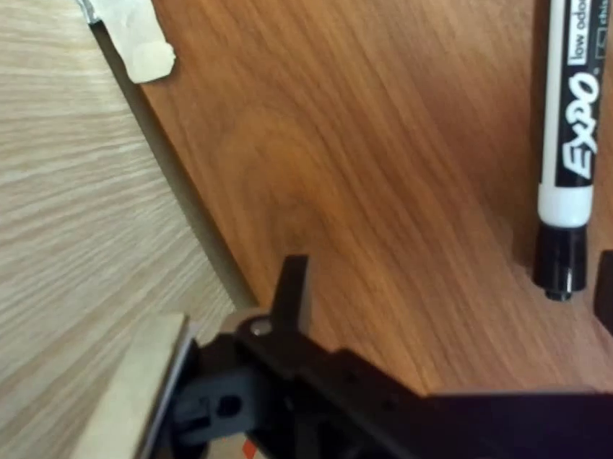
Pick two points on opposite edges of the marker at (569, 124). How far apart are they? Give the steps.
Real size ≈ 1.7 cm
Edges: (543, 123), (597, 126)
Apparent size = √((597 − 543)² + (126 − 123)²) = 54 px
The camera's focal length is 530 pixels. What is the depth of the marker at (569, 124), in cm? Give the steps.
Distance from the camera = focal length × real size / apparent size = 530 × 1.7 / 54 = 16.7 cm
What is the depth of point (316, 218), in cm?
20.4
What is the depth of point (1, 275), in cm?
12.7
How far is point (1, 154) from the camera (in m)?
0.141
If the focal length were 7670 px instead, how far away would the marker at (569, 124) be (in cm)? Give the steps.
Distance from the camera = focal length × real size / apparent size = 7670 × 1.7 / 54 = 241.5 cm
